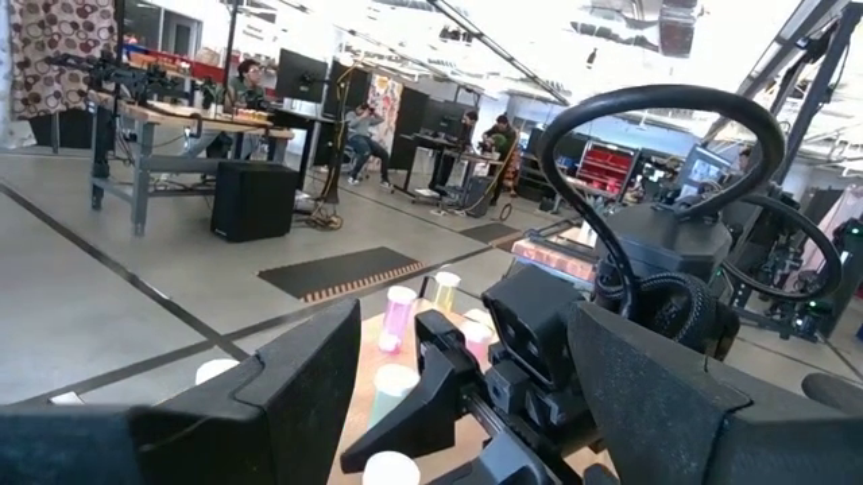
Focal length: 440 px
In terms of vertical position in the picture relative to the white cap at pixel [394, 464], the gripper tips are further up.
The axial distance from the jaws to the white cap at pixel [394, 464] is 6.4 cm.
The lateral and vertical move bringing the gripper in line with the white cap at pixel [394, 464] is 3.0 cm to the left and 11.5 cm down.
